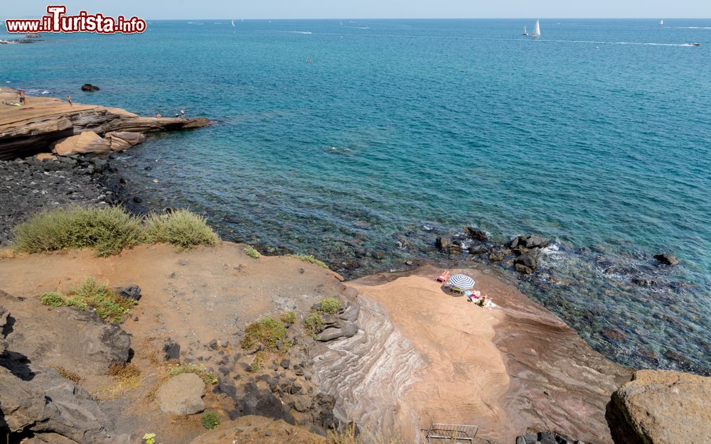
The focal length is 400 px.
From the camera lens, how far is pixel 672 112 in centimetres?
7019

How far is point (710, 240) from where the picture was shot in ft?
119

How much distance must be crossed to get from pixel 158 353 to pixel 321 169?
34.9 m

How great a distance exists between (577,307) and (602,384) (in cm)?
694

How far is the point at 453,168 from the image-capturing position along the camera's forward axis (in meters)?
50.5

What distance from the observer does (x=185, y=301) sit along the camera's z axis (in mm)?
21484

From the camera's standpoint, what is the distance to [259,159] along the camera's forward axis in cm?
5284

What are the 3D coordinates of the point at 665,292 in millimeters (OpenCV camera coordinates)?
(23295, 5296, 30141)

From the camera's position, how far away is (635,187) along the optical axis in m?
45.1

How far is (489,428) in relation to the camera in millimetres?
19828

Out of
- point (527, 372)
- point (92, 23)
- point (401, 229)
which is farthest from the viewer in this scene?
point (92, 23)

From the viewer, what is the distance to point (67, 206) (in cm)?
3566

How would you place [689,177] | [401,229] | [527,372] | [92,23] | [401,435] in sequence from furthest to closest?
[92,23] > [689,177] > [401,229] > [527,372] > [401,435]

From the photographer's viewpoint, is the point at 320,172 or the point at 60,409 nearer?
the point at 60,409

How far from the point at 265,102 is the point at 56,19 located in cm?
3614

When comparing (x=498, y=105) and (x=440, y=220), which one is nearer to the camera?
(x=440, y=220)

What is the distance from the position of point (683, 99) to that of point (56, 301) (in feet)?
337

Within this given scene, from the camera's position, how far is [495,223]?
3897 cm

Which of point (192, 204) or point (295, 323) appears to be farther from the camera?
point (192, 204)

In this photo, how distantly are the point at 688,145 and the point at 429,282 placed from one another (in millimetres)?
50223

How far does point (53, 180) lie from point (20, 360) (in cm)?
3454

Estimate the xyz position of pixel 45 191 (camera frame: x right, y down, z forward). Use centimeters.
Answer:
(-2958, -291, 3819)

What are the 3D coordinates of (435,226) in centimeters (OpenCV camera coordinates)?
(771, 41, 3862)
